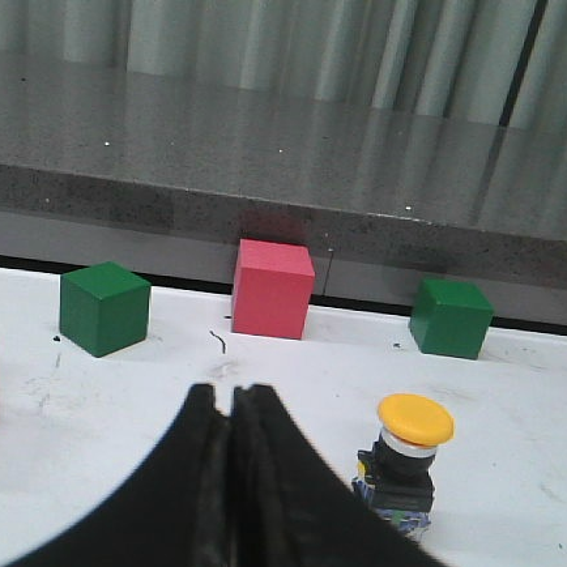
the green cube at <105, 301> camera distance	445 millimeters
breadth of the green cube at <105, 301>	63 millimeters
